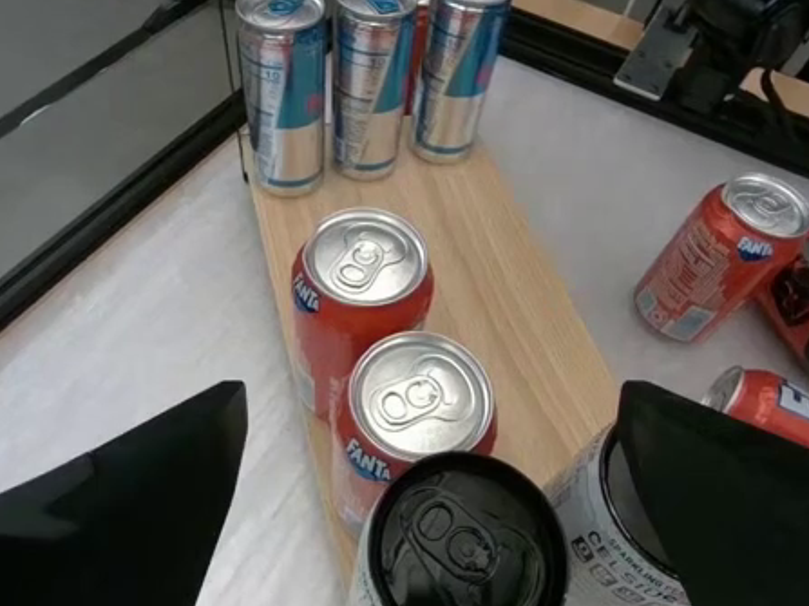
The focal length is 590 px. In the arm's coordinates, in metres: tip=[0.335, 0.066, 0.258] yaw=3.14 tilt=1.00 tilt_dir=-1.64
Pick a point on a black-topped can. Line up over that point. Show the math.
Black-topped can: pixel (460, 549)
Where the gripper would land: (389, 510)
Offset right in the picture ≈ 0.019 m
Offset up in the picture ≈ -0.010 m
Picture right, in the arm's axes = (cos(yaw), sin(yaw)) = (cos(3.14), sin(3.14)) = (-1.000, 0.002)
Picture up, in the arm's axes = (-sin(yaw), cos(yaw)) = (-0.002, -1.000)
Move = offset right · picture right + offset up · picture up = 0.019 · (-1.000, 0.002) + (-0.010) · (-0.002, -1.000) = (-0.019, 0.010) m
Target = tip + move = (0.335, 0.066) + (-0.019, 0.010) = (0.316, 0.076) m
Length of the move = √((-0.019)² + 0.010²) = 0.021 m
Lined up to begin with (within 0.02 m)? 0.021 ≥ 0.02, so no
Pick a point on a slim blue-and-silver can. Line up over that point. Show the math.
Slim blue-and-silver can: pixel (279, 6)
Where the gripper would land: (389, 510)
Offset right in the picture ≈ -0.057 m
Offset up in the picture ≈ 0.291 m
Picture right, in the arm's axes = (cos(yaw), sin(yaw)) = (cos(3.14), sin(3.14)) = (-1.000, 0.002)
Picture up, in the arm's axes = (-sin(yaw), cos(yaw)) = (-0.002, -1.000)
Move = offset right · picture right + offset up · picture up = -0.057 · (-1.000, 0.002) + 0.291 · (-0.002, -1.000) = (0.056, -0.291) m
Target = tip + move = (0.335, 0.066) + (0.056, -0.291) = (0.391, -0.225) m
Length of the move = √(0.056² + (-0.291)²) = 0.296 m
Lined up to begin with (within 0.02 m)? 0.296 ≥ 0.02, so no
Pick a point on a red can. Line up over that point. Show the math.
Red can: pixel (737, 241)
Where the gripper would land: (389, 510)
Offset right in the picture ≈ 0.229 m
Offset up in the picture ≈ 0.194 m
Picture right, in the arm's axes = (cos(yaw), sin(yaw)) = (cos(3.14), sin(3.14)) = (-1.000, 0.002)
Picture up, in the arm's axes = (-sin(yaw), cos(yaw)) = (-0.002, -1.000)
Move = offset right · picture right + offset up · picture up = 0.229 · (-1.000, 0.002) + 0.194 · (-0.002, -1.000) = (-0.229, -0.194) m
Target = tip + move = (0.335, 0.066) + (-0.229, -0.194) = (0.106, -0.128) m
Length of the move = √((-0.229)² + (-0.194)²) = 0.300 m
Lined up to begin with (within 0.02 m)? 0.300 ≥ 0.02, so no
